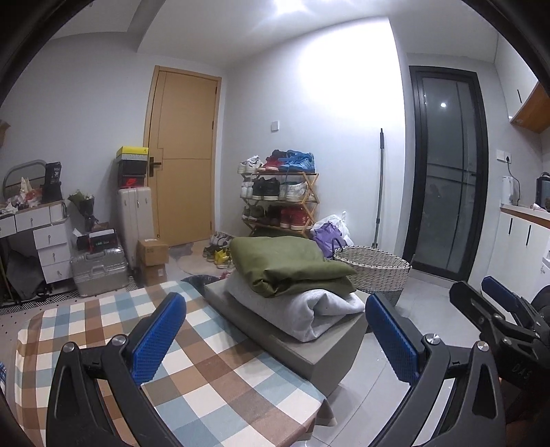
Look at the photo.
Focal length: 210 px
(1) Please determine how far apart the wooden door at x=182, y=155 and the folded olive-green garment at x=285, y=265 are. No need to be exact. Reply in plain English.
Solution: That's roughly 2.1 m.
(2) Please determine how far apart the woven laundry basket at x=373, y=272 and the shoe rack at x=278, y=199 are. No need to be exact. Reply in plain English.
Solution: That's roughly 0.8 m.
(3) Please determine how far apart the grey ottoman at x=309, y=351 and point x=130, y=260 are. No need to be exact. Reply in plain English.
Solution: That's roughly 1.6 m.
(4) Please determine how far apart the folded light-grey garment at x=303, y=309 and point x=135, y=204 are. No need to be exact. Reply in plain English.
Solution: That's roughly 1.5 m.
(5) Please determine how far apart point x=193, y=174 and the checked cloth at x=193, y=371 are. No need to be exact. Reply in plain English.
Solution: That's roughly 2.1 m.
